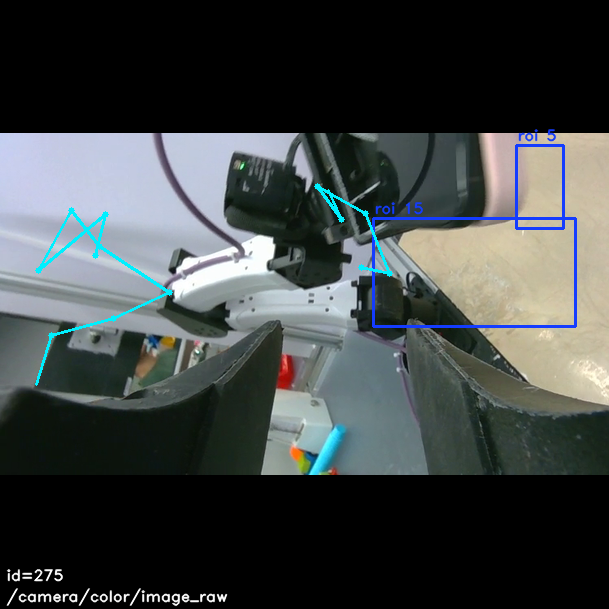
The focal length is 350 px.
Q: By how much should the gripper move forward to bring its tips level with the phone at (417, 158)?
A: 4.7 centimeters
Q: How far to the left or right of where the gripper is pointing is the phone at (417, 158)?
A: Right 3.0 centimeters
